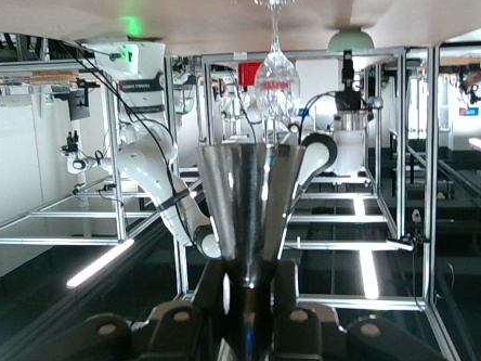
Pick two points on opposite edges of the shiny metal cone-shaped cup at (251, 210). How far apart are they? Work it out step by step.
Real size ≈ 4.6 cm
Edge pixels: (251, 144), (251, 287)
Apparent size = 287 − 144 = 143 px
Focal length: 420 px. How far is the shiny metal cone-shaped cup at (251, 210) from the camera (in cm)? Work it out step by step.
Depth = focal length × real size ÷ apparent size = 420 × 4.6 ÷ 143 = 13.5 cm
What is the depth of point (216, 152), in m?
0.14
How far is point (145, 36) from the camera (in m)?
1.12
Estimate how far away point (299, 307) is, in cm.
12.2
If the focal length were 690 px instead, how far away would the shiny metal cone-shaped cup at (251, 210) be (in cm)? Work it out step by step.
Depth = focal length × real size ÷ apparent size = 690 × 4.6 ÷ 143 = 22.2 cm
